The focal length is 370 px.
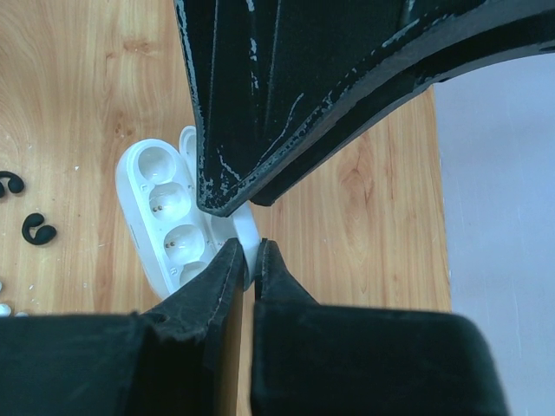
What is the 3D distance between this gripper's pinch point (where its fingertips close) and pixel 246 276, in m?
0.048

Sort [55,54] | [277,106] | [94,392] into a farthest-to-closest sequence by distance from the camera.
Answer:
[55,54]
[277,106]
[94,392]

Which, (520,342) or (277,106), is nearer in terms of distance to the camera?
(277,106)

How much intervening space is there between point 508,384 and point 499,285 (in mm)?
113

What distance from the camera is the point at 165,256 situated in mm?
134

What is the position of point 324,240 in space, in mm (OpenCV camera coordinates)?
(54, 38, 435)

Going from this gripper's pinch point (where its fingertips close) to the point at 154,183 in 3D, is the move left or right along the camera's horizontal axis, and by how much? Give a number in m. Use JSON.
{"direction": "left", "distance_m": 0.033}

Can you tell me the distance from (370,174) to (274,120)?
15.67 inches

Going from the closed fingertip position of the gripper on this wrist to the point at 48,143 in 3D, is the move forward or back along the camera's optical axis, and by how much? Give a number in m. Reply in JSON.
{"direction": "forward", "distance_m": 0.167}

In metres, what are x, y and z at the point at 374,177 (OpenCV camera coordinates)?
(0.123, -0.040, 0.484)

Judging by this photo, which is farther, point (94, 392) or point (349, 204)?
point (349, 204)

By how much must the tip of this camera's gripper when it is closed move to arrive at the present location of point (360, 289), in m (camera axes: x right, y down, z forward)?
(0.111, 0.080, 0.299)

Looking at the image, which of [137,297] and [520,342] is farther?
[520,342]

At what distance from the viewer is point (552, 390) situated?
40.4cm

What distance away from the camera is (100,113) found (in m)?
0.340

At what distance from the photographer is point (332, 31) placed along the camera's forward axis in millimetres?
87

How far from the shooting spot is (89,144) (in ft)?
1.088

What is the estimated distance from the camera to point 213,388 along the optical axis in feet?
0.199

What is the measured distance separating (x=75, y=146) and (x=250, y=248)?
0.268m

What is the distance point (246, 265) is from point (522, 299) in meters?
0.444

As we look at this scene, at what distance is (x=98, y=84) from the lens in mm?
342

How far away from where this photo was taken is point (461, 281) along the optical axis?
1.652 ft

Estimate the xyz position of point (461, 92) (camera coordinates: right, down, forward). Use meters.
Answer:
(0.255, -0.161, 0.523)

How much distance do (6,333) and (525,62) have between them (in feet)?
1.835

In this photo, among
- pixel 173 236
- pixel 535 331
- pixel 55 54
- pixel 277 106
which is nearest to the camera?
pixel 277 106

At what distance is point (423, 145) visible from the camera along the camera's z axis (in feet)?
1.759
